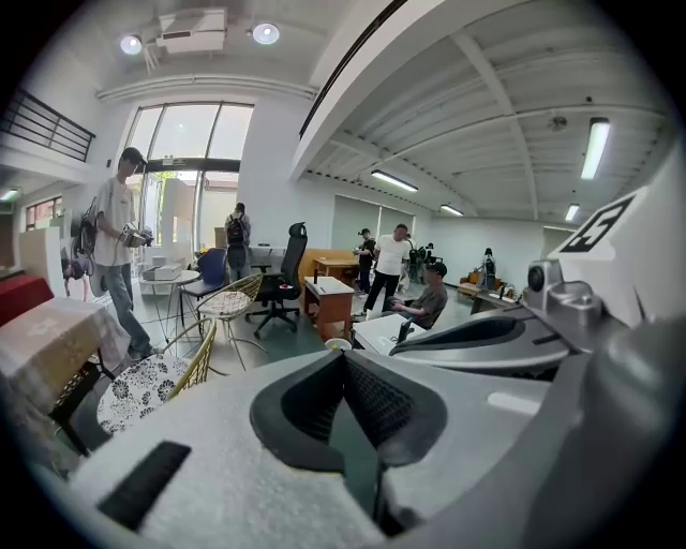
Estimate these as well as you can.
- Give me the range from the camera to the spot at pixel (471, 173).
[A] 4.23 m
[B] 2.47 m
[C] 1.44 m
- [B]
- Tell me if the spot at pixel (285, 358) is farther away than the spot at pixel (353, 260).
[A] Yes
[B] No
- [B]
- Of the spot at pixel (282, 199) and the spot at pixel (377, 142), which one is farther from the camera?
[A] the spot at pixel (377, 142)
[B] the spot at pixel (282, 199)
- [B]
- depth of the spot at pixel (207, 208)
[A] 15.99 m
[B] 5.36 m
[C] 3.10 m
[D] 9.26 m
- [C]
- What is the true 3D distance from the spot at pixel (207, 208) to the spot at pixel (285, 358)?
[A] 0.90 m
[B] 1.91 m
[C] 0.43 m
[D] 4.03 m
- [D]
